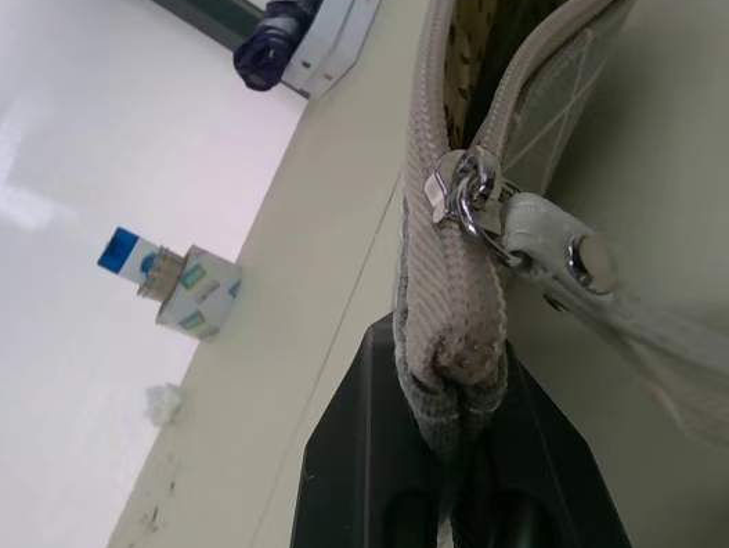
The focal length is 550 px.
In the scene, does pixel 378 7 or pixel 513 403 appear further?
pixel 378 7

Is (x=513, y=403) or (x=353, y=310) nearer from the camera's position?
(x=513, y=403)

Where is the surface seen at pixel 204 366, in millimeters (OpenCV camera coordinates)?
(-167, 96, 573)

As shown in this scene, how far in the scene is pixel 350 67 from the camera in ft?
1.879

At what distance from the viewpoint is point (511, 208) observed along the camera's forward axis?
0.065 metres

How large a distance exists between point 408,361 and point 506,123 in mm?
44

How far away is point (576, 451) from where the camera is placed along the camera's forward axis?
0.205 ft

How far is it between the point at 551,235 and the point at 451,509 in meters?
0.036

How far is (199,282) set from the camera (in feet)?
1.856

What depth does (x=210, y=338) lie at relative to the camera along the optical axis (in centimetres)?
59.3

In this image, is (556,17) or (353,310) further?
(353,310)

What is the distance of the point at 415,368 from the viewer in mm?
60

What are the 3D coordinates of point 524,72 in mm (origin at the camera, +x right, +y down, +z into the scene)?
(27, -34, 91)

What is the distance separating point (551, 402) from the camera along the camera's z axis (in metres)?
0.068

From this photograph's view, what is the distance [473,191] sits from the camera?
0.065m

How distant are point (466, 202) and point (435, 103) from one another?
23 millimetres

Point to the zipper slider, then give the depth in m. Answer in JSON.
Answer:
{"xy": [465, 195], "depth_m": 0.066}

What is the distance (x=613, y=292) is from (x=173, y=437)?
55.7 cm
